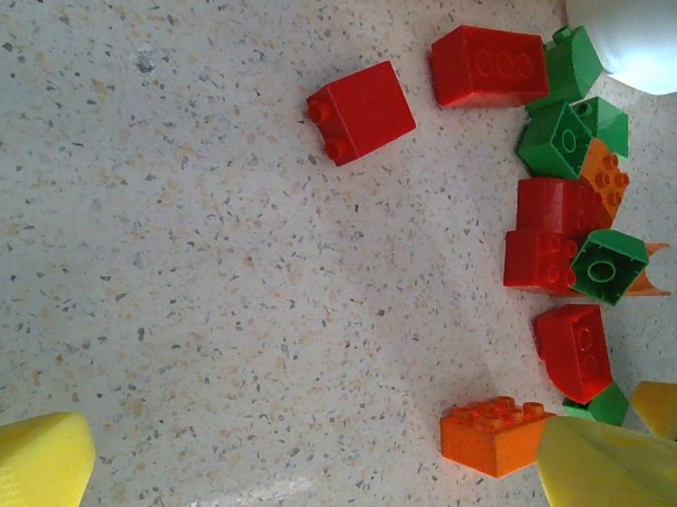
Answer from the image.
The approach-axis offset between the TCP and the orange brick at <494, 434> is 7.7 centimeters.
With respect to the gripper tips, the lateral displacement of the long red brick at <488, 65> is 8.3 centimeters right.
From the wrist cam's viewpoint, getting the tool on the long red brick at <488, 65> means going up.
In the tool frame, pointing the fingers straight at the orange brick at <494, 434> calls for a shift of 7.9 centimeters right and 7.9 centimeters down.
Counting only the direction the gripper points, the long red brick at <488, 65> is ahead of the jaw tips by 17.2 centimeters.
